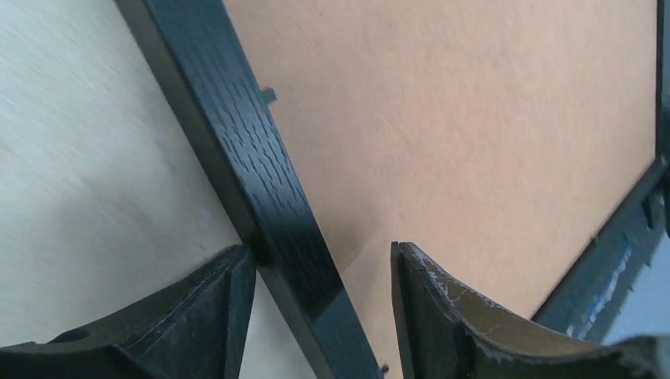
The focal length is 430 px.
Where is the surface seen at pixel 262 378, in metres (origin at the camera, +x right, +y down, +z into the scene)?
(-0.028, 0.074, 0.168)

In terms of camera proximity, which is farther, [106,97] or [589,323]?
[589,323]

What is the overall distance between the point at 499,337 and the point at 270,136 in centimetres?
8.7

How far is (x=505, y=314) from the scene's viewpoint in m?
0.085

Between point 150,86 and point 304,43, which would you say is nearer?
point 150,86

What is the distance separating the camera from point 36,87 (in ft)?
0.352

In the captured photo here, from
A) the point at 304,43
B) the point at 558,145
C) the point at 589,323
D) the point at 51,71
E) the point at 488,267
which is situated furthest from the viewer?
the point at 589,323

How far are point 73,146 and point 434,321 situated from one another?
0.102 m

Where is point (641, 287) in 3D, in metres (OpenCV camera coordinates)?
(0.316, 0.101, 0.428)

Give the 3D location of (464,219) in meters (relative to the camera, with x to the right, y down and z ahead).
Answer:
(0.070, 0.016, 0.229)

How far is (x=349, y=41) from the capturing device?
0.528 feet

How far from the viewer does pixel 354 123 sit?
17.0 centimetres

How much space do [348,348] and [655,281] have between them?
45.1 cm

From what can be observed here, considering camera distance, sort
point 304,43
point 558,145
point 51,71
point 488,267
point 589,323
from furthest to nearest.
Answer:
point 589,323
point 558,145
point 488,267
point 304,43
point 51,71

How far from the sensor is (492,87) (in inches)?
8.78

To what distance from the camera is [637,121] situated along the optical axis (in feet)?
1.171

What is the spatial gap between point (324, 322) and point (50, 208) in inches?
3.68

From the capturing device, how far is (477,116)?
0.220 meters

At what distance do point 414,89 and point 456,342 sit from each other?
13.5cm

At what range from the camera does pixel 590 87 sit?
0.955ft

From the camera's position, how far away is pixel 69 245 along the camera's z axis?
11.9cm
